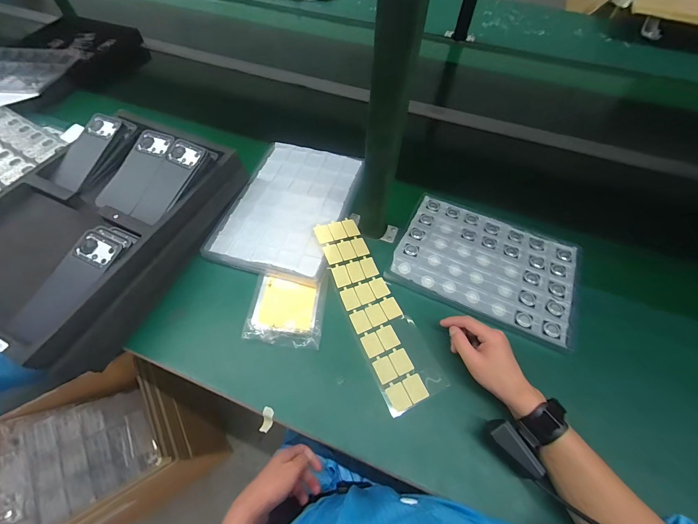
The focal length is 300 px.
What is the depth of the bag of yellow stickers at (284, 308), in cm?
48.5
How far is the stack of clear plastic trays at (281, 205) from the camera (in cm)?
59.4
